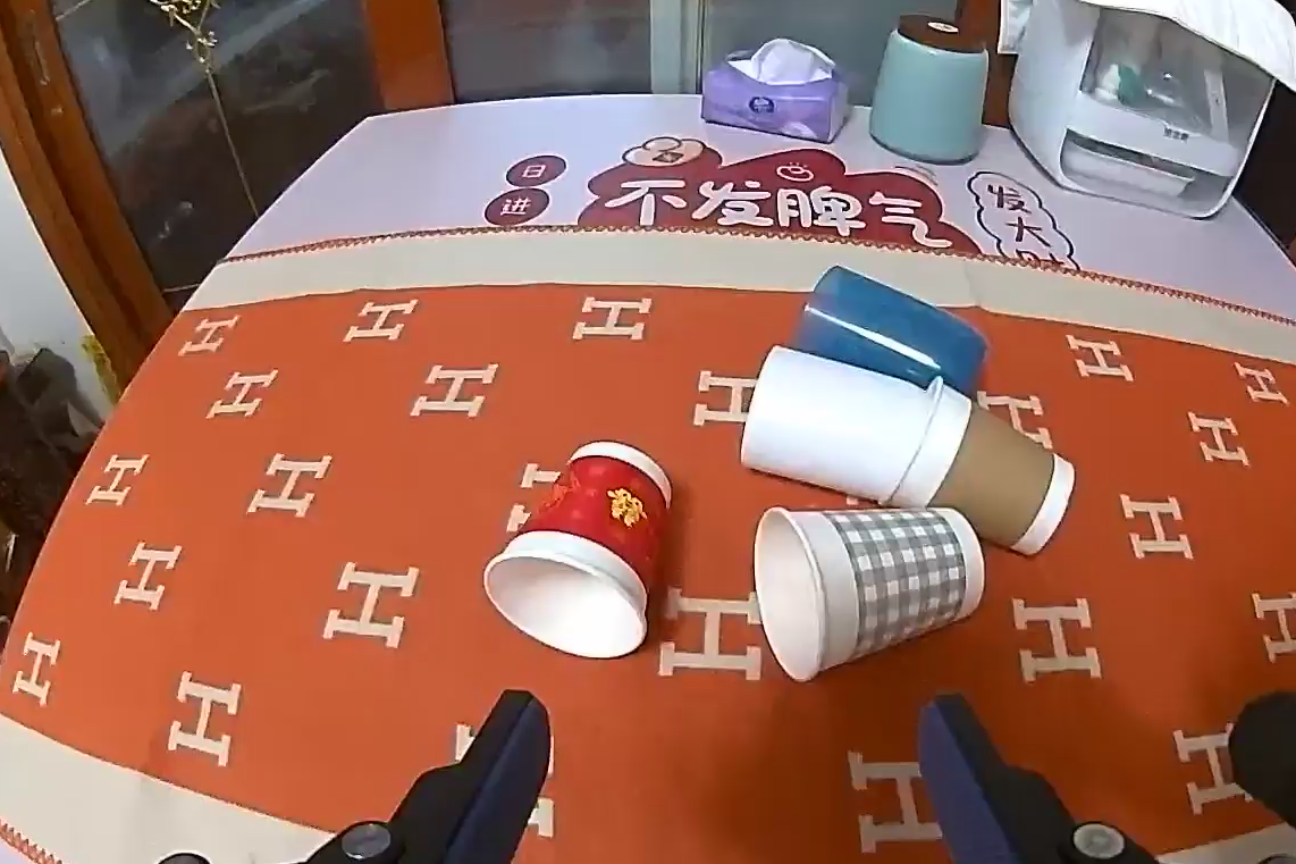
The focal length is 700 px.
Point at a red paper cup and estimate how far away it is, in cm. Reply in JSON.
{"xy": [591, 544], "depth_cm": 28.2}
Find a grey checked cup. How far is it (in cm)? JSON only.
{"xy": [875, 584], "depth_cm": 28.1}
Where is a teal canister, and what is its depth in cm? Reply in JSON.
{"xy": [932, 90], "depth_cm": 57.6}
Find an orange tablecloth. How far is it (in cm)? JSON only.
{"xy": [302, 436], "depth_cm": 39.2}
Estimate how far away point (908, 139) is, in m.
0.628
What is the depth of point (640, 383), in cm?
42.7
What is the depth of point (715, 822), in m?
0.281
